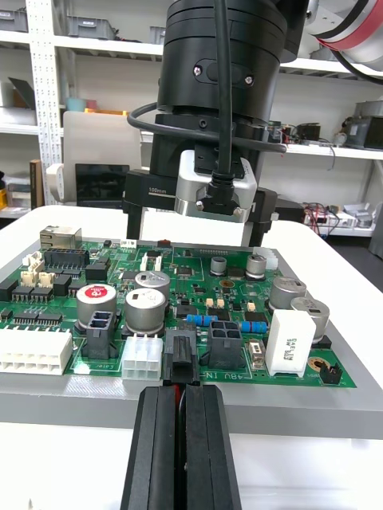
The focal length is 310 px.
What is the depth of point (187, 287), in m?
0.20
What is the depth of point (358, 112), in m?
2.64
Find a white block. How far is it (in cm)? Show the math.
Location: (290, 339)
Endpoints: (284, 372), (296, 310)
Size in the image = sqrt((296 - 284)^2 + (372 - 310)^2) = 63 px
True size: about 2.5 cm
Depth = focal length * true size / size in the image = 310 * 2.5 / 63 = 12.3 cm
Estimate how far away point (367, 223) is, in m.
2.82
